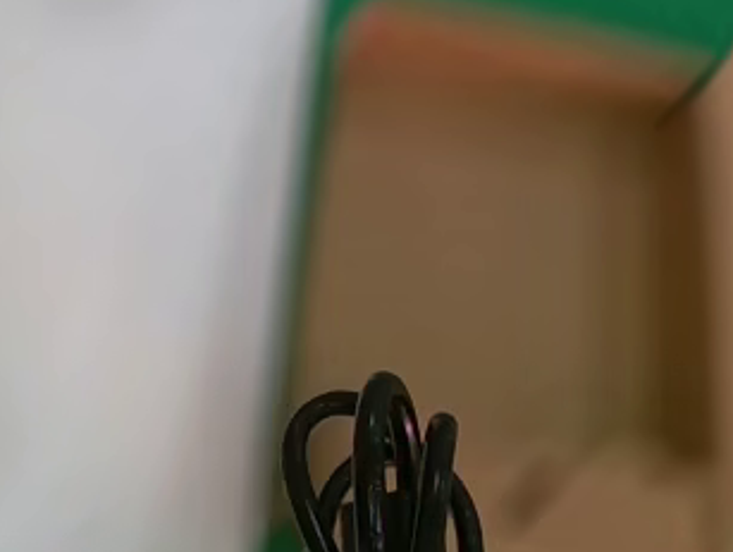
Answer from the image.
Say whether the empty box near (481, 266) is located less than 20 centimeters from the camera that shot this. No.
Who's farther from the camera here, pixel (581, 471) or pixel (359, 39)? Pixel (359, 39).
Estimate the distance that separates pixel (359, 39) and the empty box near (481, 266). 12.6 centimeters.
